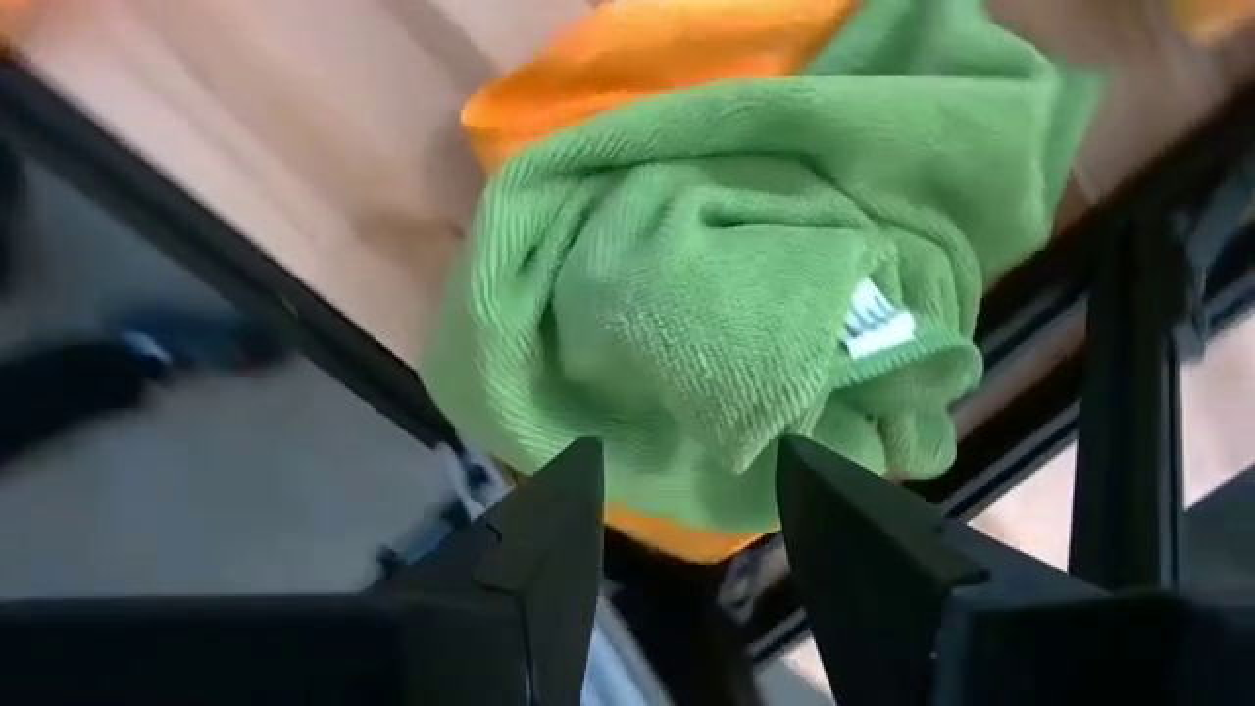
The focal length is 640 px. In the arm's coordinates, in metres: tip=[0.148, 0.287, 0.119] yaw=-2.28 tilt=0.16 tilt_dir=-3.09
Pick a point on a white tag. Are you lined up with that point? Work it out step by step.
White tag: at (877, 322)
Where the gripper would land: (659, 329)
Error right in the picture ≈ 0.061 m
Error up in the picture ≈ -0.004 m
Picture right, in the arm's axes = (cos(yaw), sin(yaw)) = (cos(-2.28), sin(-2.28)) = (-0.651, -0.759)
Picture up, in the arm's axes = (-sin(yaw), cos(yaw)) = (0.759, -0.651)
Move = error right × picture right + error up × picture up = 0.061 × (-0.651, -0.759) + (-0.004) × (0.759, -0.651) = (-0.043, -0.044) m
Goal = tip + move = (0.148, 0.287) + (-0.043, -0.044) = (0.105, 0.243) m
Distance to move = √((-0.043)² + (-0.044)²) = 0.062 m
Lined up (within 0.02 m)? 0.062 ≥ 0.02, so no
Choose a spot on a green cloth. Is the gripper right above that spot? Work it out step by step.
Green cloth: at (687, 228)
Where the gripper would land: (659, 329)
Error right in the picture ≈ 0.009 m
Error up in the picture ≈ 0.021 m
Picture right, in the arm's axes = (cos(yaw), sin(yaw)) = (cos(-2.28), sin(-2.28)) = (-0.651, -0.759)
Picture up, in the arm's axes = (-sin(yaw), cos(yaw)) = (0.759, -0.651)
Move = error right × picture right + error up × picture up = 0.009 × (-0.651, -0.759) + 0.021 × (0.759, -0.651) = (0.010, -0.021) m
Goal = tip + move = (0.148, 0.287) + (0.010, -0.021) = (0.158, 0.266) m
Distance to move = √(0.010² + (-0.021)²) = 0.023 m
Lined up (within 0.02 m)? 0.023 ≥ 0.02, so no
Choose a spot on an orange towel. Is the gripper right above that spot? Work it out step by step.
Orange towel: at (648, 48)
Where the gripper would land: (659, 329)
Error right in the picture ≈ 0.004 m
Error up in the picture ≈ 0.061 m
Picture right, in the arm's axes = (cos(yaw), sin(yaw)) = (cos(-2.28), sin(-2.28)) = (-0.651, -0.759)
Picture up, in the arm's axes = (-sin(yaw), cos(yaw)) = (0.759, -0.651)
Move = error right × picture right + error up × picture up = 0.004 × (-0.651, -0.759) + 0.061 × (0.759, -0.651) = (0.044, -0.043) m
Goal = tip + move = (0.148, 0.287) + (0.044, -0.043) = (0.192, 0.244) m
Distance to move = √(0.044² + (-0.043)²) = 0.062 m
Lined up (within 0.02 m)? 0.062 ≥ 0.02, so no
